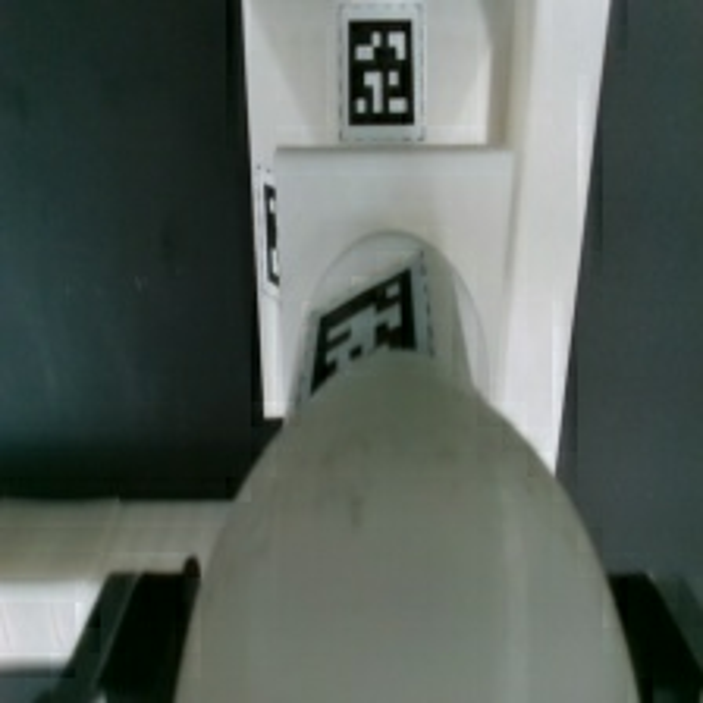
(1) How far away does the spot at pixel column 679, row 280 sit from the point where this was shot (m)? Round it. Format: JSON
Solution: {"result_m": 0.19}
(2) how far away is the spot at pixel column 437, row 196 from the camera in this shot
Use m. Round it. Format: JSON
Solution: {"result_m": 0.12}
(3) Estimate the camera's range to the spot at pixel column 622, row 54. Use m. Round it. Format: JSON
Solution: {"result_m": 0.17}
